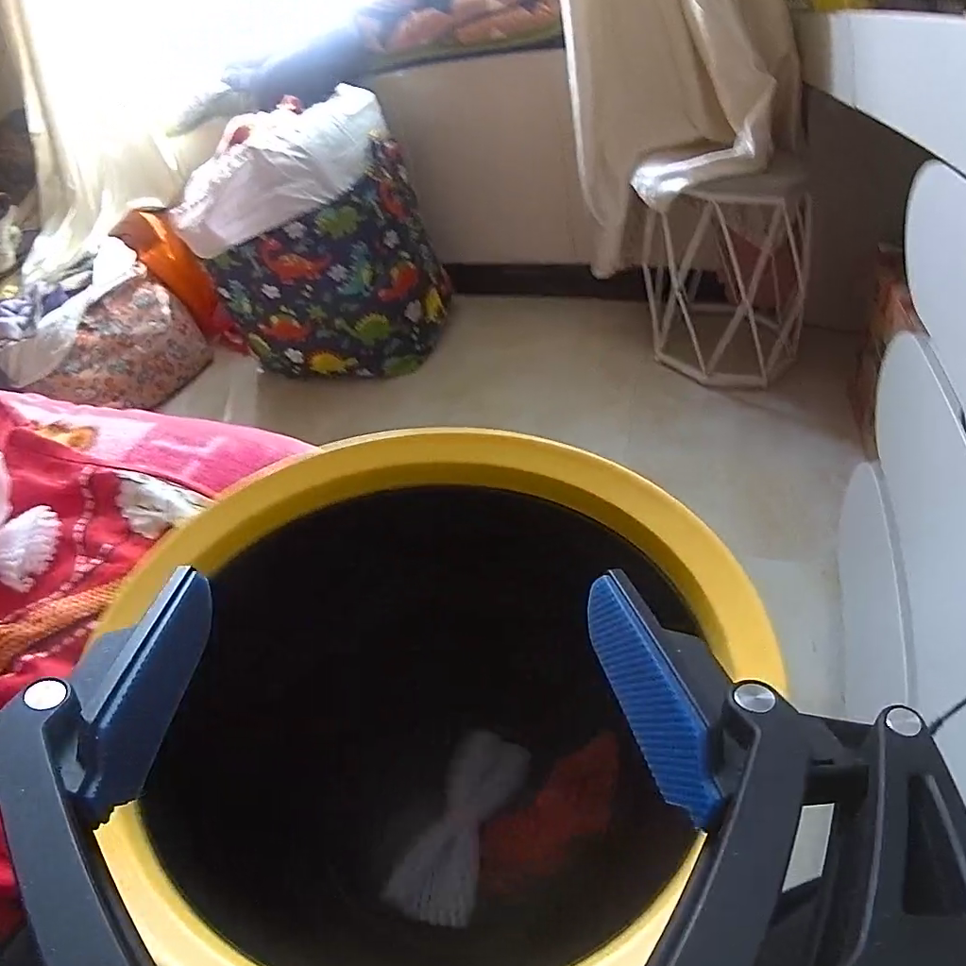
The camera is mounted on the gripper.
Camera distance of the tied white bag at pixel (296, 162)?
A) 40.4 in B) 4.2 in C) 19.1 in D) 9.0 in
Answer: A
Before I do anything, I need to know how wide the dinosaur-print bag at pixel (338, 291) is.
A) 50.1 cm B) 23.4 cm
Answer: A
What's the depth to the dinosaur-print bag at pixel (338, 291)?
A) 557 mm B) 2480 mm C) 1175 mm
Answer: C
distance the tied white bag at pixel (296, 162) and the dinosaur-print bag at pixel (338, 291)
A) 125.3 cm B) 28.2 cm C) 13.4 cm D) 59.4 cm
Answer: B
